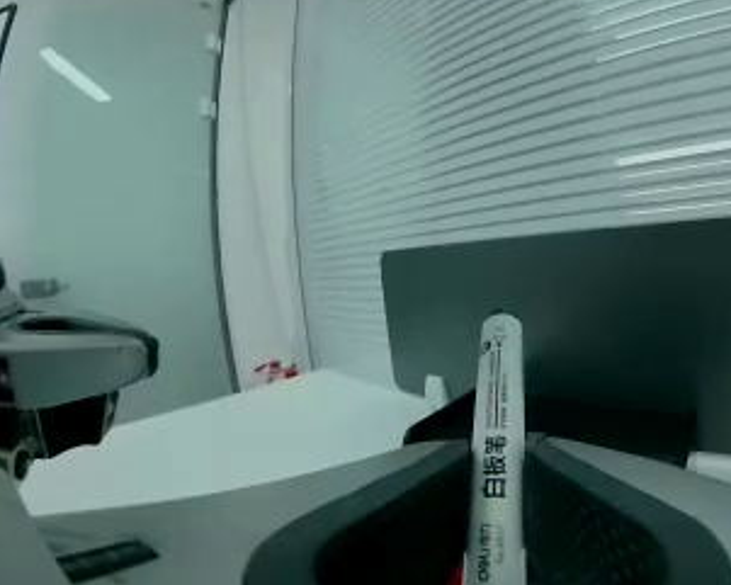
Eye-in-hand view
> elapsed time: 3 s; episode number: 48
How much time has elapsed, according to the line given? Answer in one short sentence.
The elapsed time is 3 s.
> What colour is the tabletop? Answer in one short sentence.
The tabletop is white.
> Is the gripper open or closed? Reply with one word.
Closed
> If you measured from the camera, how much farther would point (421, 139) be than the marker at (491, 535) (millimeters)? Digits only.
467
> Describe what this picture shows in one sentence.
A gripper's dark jaws hold a white pen with Chinese writing on it above a white table, with a dark panel, window blinds and a glass partition behind.
